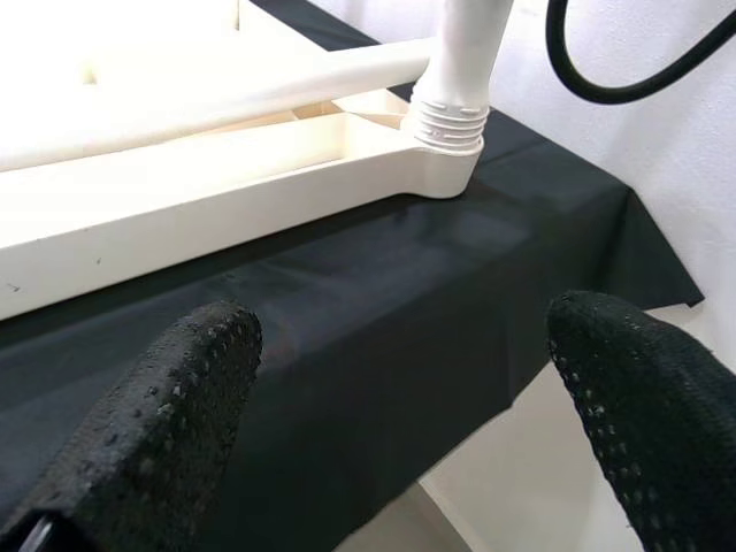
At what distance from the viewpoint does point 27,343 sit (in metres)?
0.220

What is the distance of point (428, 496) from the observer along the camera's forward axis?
848 millimetres

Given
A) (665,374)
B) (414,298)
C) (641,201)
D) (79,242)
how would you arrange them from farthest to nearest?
(641,201), (414,298), (79,242), (665,374)

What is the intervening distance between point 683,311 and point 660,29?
22.4 centimetres

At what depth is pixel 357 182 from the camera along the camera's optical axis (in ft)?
1.007

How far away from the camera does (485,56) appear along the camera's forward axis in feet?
0.943

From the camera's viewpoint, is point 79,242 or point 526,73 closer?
point 79,242

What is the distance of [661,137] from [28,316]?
44.2 centimetres

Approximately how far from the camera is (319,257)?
289mm

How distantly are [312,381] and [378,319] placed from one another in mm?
51

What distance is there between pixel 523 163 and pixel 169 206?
29.8cm

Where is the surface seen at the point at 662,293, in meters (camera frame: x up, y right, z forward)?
(-0.015, 0.248, 0.399)

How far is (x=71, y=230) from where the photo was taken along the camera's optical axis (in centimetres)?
21.4

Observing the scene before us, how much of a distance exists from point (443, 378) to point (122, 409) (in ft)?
0.837

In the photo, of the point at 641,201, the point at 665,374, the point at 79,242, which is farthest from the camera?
the point at 641,201

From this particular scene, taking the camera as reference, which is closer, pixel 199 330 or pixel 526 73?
pixel 199 330

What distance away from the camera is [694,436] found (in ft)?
0.202

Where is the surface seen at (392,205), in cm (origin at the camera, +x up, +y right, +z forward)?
(5.0, 1.7, 33.9)

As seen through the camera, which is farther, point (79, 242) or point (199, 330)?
point (79, 242)

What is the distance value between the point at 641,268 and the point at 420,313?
0.782 feet

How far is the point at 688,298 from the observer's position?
0.389 meters

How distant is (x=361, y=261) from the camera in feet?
0.954

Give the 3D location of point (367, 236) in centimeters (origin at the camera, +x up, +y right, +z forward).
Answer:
(2.6, -0.1, 31.0)
